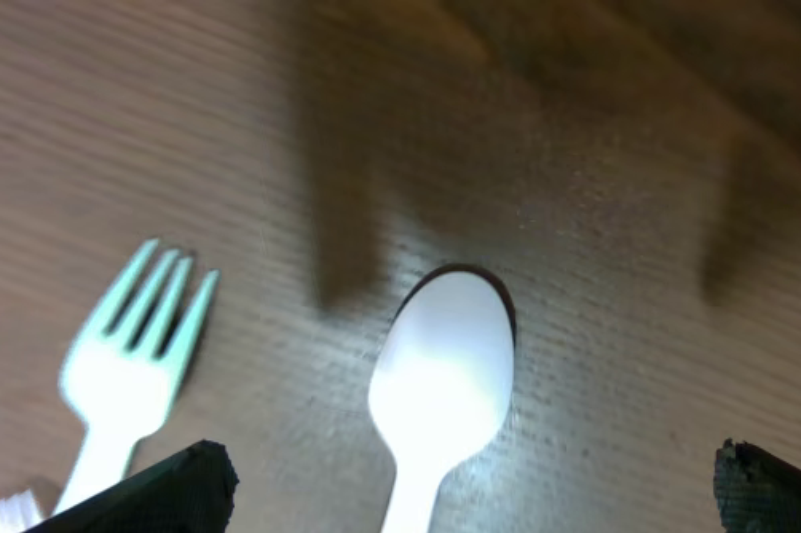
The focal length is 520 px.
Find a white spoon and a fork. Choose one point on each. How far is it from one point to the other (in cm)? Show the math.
White spoon: pixel (444, 366), depth: about 11.7 cm
Fork: pixel (130, 356), depth: about 12.0 cm
Gap across the image: about 7.3 cm
Depth gap = 12.0 - 11.7 = 0.3 cm
Distance = sqrt(gap across the image^2 + depth gap^2) = sqrt(7.3^2 + 0.3^2) = 7.3 cm
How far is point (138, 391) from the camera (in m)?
0.124
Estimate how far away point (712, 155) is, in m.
0.104
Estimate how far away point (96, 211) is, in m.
0.119
